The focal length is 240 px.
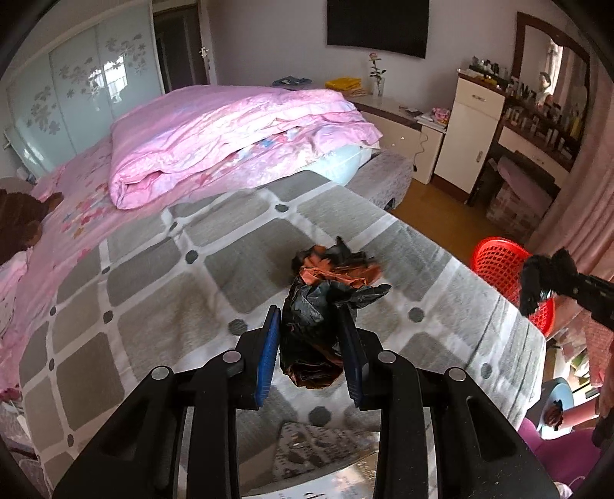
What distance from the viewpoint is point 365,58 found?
1394 millimetres

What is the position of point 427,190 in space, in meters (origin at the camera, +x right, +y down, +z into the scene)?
(0.775, -0.420, 1.344)

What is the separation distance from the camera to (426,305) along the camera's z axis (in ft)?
0.688

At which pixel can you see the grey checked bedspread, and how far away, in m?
(153, 307), 0.201 m

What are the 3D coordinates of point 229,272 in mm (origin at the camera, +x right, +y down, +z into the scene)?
(-78, 16, 231)

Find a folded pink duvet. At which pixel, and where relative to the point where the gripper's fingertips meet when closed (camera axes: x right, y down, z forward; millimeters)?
(230, 142), offset (-236, -388, 517)

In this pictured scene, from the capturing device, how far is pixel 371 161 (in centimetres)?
96.7

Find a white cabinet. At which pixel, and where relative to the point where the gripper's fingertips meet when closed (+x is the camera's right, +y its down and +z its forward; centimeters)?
(468, 134), offset (91.5, -72.3, 84.7)

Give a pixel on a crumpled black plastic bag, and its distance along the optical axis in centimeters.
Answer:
(307, 330), 10.4 centimeters

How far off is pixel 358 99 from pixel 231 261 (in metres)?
1.705

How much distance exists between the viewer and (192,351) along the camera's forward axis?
177mm

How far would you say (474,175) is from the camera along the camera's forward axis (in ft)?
3.626

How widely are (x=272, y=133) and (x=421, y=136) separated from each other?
1007 millimetres

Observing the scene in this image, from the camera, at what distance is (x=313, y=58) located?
1.720 m

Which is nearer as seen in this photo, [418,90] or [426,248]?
[426,248]

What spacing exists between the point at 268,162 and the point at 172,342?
23.03 inches

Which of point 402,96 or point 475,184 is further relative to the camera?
point 402,96

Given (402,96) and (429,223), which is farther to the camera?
(402,96)

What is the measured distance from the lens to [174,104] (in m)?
0.970

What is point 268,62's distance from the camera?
212.1cm

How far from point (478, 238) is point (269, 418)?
4.521 ft
